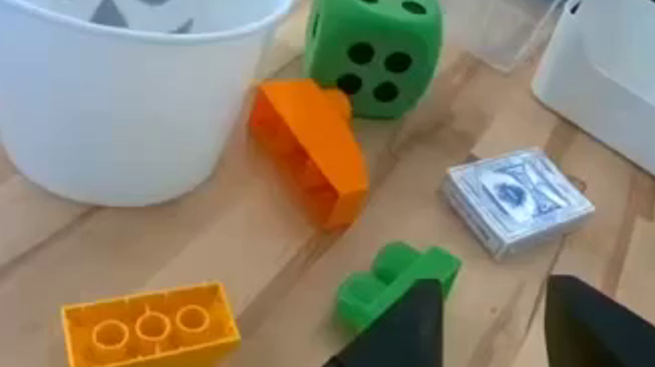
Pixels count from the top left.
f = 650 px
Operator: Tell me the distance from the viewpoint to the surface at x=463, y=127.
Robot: approximately 48.3 cm
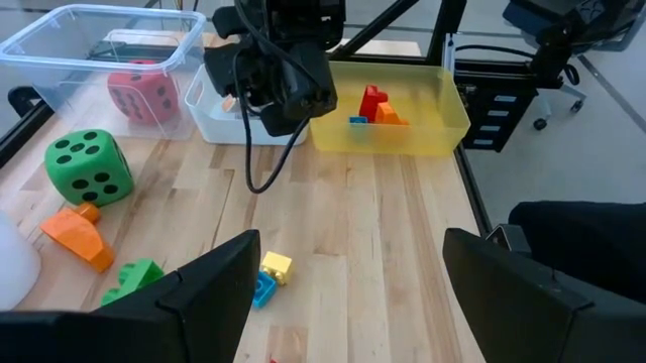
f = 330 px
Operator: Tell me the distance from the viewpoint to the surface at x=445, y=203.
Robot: approximately 48.9 cm
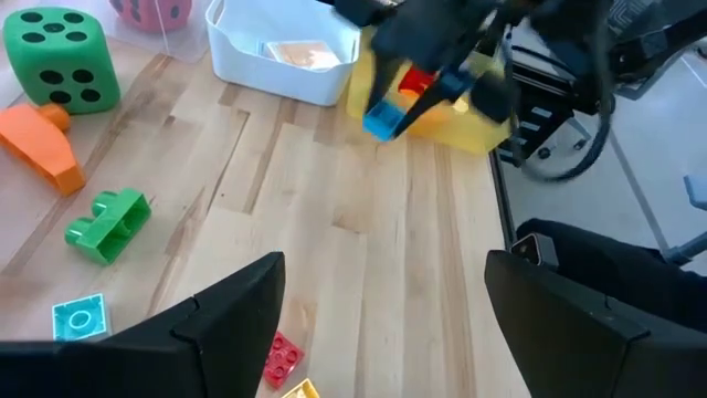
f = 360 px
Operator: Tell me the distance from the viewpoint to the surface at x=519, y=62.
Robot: approximately 74.4 cm
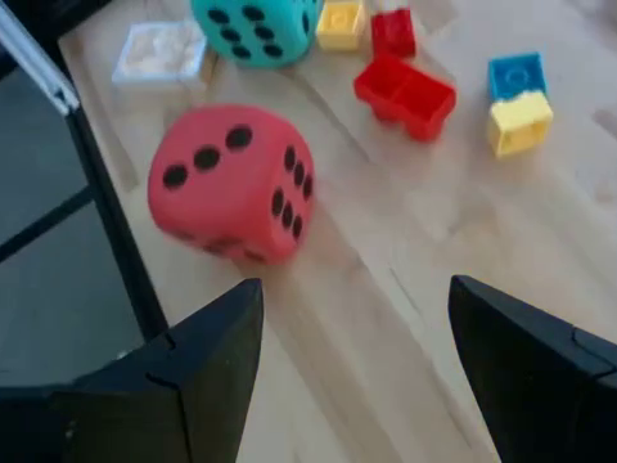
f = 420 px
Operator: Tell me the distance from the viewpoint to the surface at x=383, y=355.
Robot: approximately 25.4 cm
